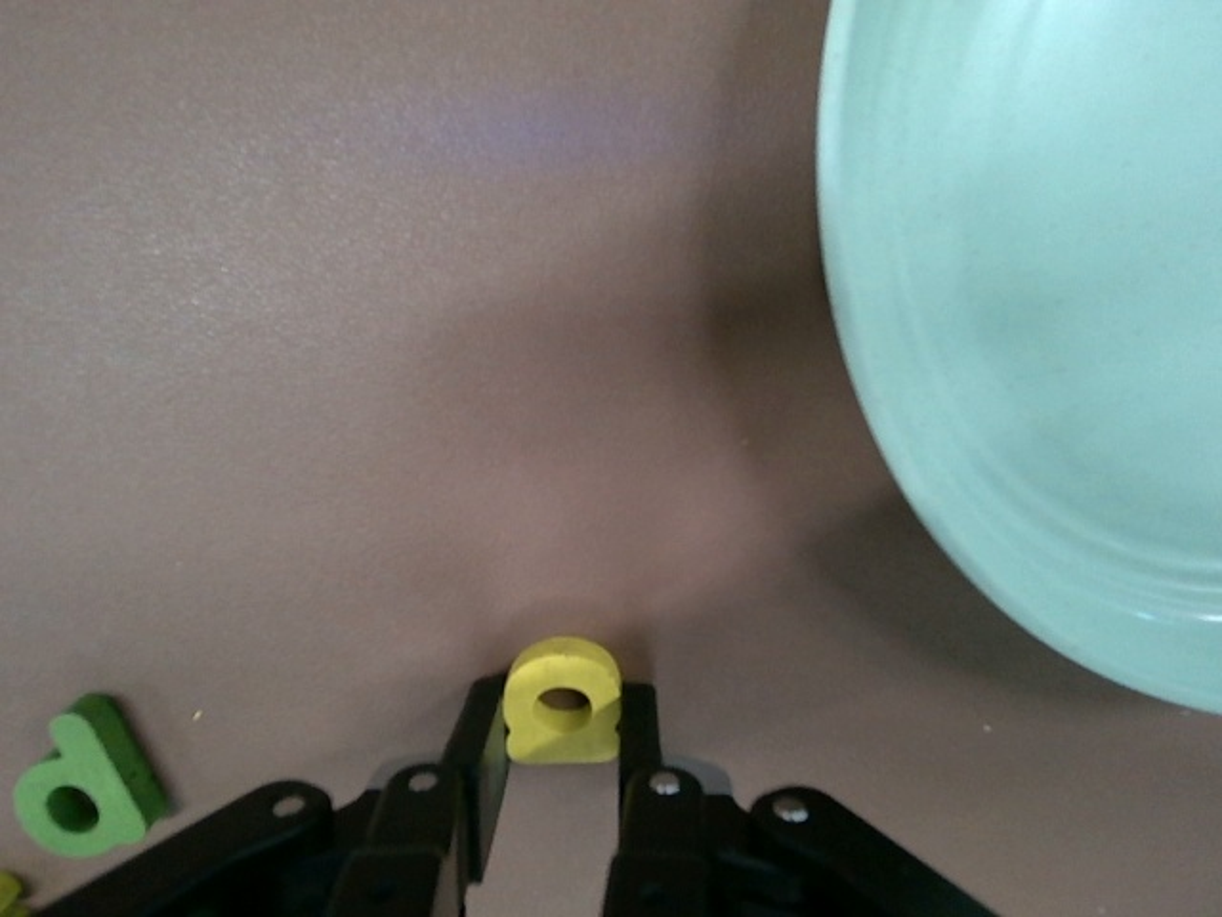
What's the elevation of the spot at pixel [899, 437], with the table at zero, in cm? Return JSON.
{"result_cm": 2.8}
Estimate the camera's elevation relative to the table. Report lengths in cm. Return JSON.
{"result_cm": 14.0}
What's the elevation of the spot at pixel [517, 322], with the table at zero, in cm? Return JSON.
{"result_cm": 0.0}
